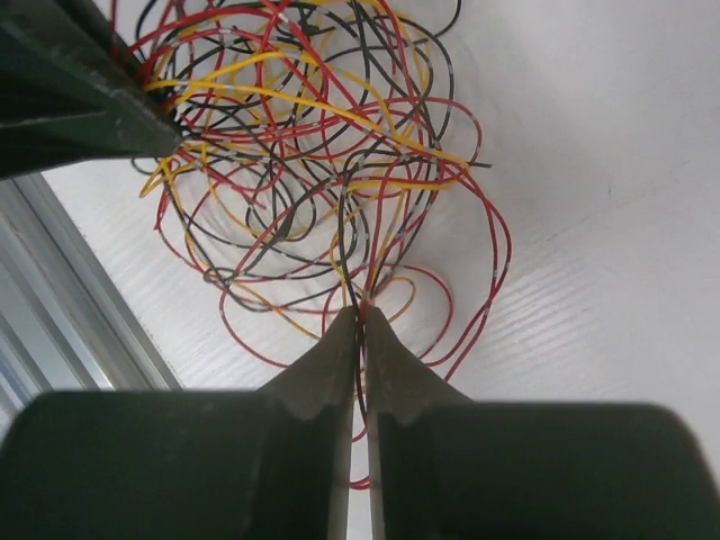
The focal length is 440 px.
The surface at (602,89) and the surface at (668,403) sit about 0.134 m from each other.
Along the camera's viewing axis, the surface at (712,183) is 0.168 m out.
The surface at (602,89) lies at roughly 0.171 m from the camera.
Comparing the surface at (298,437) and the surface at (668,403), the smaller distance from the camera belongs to the surface at (298,437).
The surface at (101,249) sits 0.232 m from the camera.
